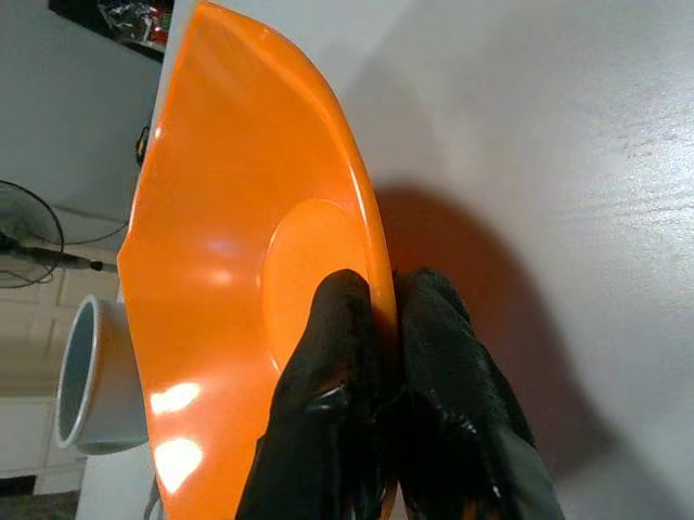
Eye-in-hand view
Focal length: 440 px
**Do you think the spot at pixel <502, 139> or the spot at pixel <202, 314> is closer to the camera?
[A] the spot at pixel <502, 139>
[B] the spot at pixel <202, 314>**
A

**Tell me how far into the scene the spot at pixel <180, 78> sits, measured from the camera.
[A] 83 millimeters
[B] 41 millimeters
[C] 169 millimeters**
C

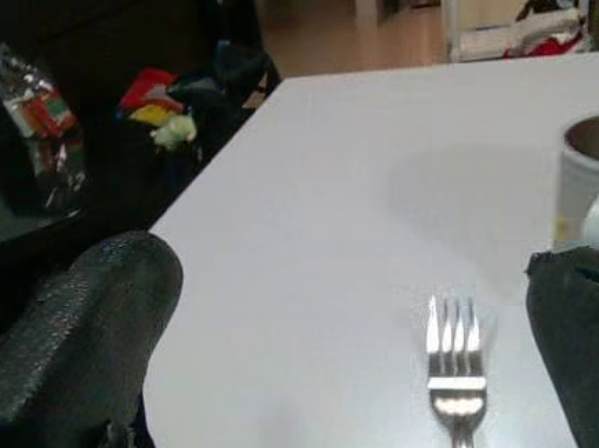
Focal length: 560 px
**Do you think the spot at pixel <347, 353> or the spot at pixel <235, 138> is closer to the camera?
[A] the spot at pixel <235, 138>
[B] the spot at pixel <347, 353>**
B

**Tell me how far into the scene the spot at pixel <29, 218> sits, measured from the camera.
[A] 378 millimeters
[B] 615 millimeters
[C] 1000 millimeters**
C

